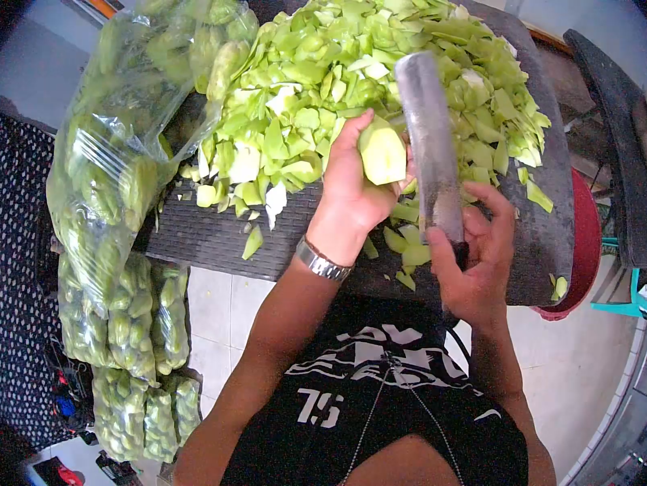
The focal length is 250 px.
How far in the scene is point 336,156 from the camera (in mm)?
254

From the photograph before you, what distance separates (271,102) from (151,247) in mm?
356

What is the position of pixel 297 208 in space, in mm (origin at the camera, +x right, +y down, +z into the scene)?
(-41, -52, 380)

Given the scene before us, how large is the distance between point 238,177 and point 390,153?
25.5cm

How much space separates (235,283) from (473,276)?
1128mm

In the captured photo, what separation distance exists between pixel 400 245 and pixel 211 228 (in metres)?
0.307

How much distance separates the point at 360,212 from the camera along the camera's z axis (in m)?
0.253

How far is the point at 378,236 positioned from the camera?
0.352m

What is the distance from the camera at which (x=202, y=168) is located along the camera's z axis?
394mm

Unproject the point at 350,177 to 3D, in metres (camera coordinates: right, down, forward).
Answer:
(0.027, -0.066, 0.248)

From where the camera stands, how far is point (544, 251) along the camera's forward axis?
0.980 ft

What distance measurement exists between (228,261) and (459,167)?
15.53 inches

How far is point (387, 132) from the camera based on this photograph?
23.8 cm

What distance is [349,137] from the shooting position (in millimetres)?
252

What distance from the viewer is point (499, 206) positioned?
0.168 metres

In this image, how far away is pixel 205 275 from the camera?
115.9 centimetres

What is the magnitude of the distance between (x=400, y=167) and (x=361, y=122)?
6.7cm

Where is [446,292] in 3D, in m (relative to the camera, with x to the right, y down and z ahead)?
(0.113, 0.046, 0.208)

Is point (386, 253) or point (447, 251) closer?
point (447, 251)
